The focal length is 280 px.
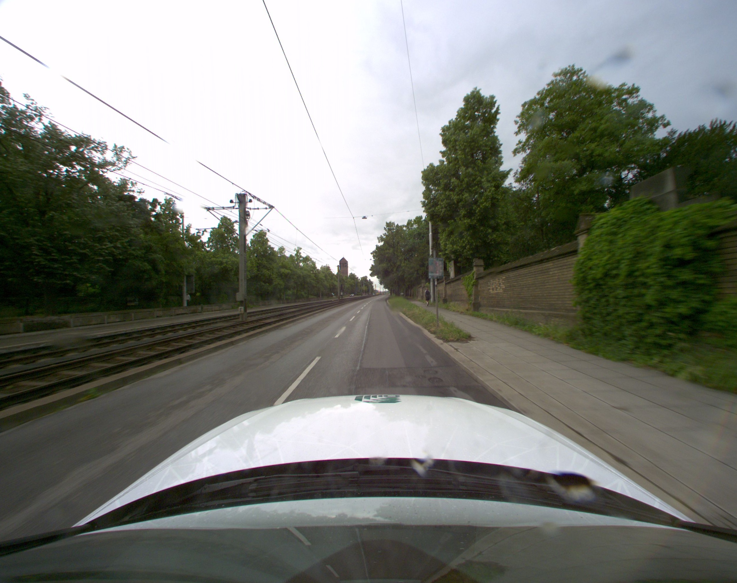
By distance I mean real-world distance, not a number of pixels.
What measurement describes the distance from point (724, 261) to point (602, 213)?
298 centimetres

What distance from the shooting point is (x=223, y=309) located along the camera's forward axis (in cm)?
3449

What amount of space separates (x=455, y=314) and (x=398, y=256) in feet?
131

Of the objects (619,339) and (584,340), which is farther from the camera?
(584,340)

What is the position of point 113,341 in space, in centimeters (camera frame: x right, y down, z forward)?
(-892, 176, 947)

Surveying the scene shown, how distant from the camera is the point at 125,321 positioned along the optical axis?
21.1 m

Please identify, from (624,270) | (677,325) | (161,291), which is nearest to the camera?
(677,325)

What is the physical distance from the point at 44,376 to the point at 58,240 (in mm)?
20712

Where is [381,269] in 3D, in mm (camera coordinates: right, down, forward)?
(1612, -3982, 55150)

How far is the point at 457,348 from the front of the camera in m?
6.88

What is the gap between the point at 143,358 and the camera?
25.4 feet

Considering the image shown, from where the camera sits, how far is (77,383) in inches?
203

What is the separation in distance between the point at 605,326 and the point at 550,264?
2.98 metres

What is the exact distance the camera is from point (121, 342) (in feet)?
32.2

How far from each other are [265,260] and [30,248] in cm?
3121

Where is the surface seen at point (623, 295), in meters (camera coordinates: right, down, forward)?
(4.80, 0.11, 5.30)

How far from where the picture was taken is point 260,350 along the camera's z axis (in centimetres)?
799

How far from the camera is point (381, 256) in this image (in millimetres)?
57728

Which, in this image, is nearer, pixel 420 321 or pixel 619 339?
pixel 619 339

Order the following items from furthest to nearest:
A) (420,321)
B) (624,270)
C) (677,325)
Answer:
(420,321) → (624,270) → (677,325)

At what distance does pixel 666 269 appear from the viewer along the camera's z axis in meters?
4.56

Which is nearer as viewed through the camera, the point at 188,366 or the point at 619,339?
the point at 619,339

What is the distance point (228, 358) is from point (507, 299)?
10.3m
